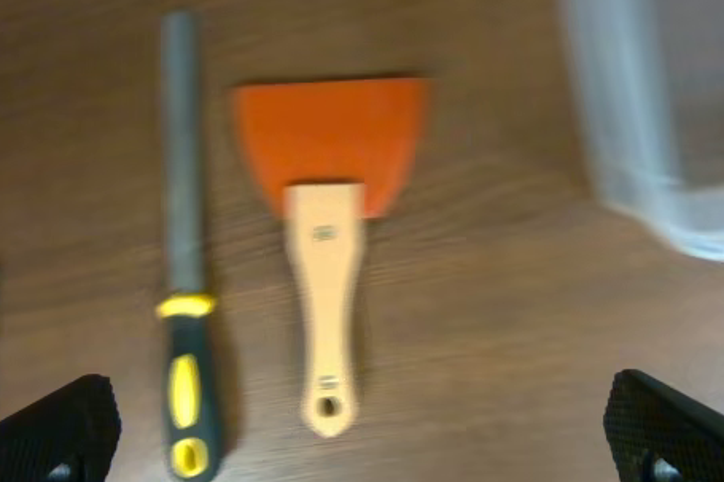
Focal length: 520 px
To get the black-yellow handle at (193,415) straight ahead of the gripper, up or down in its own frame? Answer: down
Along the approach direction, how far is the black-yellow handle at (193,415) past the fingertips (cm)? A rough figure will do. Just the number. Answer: 12
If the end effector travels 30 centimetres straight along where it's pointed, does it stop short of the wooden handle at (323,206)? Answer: no
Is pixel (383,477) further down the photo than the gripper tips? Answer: yes
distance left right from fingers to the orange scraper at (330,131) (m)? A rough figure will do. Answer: left by 0.02
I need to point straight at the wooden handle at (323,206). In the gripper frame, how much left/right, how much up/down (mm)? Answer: left by 21, down by 36
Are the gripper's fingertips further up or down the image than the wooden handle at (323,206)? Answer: down
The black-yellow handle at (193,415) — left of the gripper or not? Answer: yes
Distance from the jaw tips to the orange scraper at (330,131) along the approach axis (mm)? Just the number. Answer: 188
